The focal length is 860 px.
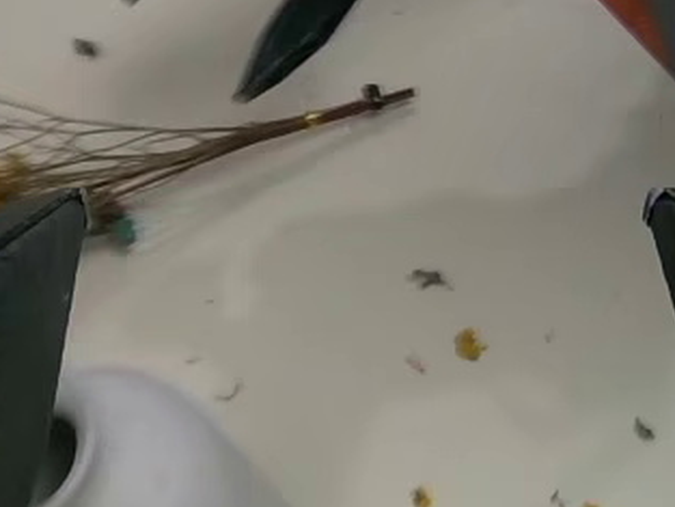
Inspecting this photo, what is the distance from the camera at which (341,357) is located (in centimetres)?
34.3

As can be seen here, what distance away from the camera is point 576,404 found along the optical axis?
12.27 inches

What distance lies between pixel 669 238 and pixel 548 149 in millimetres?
276

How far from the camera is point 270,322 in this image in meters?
0.360

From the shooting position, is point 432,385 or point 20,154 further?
point 20,154

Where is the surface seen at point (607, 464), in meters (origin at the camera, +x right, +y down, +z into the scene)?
(0.090, 0.071, 0.299)

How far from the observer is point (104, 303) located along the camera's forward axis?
0.385 metres

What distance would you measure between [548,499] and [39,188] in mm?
257

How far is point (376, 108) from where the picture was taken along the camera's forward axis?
0.401 meters

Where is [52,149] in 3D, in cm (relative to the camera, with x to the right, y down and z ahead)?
(-15.2, -5.5, 44.1)

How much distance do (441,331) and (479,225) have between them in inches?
2.00

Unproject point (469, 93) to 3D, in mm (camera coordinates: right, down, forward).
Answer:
(62, -75, 399)

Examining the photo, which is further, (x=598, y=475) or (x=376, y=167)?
(x=376, y=167)

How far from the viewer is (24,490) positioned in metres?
0.083

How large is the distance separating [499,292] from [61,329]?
0.264 metres

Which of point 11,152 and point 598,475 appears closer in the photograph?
point 598,475

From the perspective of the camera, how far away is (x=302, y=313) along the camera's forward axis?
35.8cm

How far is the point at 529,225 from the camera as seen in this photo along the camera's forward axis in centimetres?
35.5

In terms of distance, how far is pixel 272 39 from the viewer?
29.8cm

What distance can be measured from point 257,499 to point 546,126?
210 mm

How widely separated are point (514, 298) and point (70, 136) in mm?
250
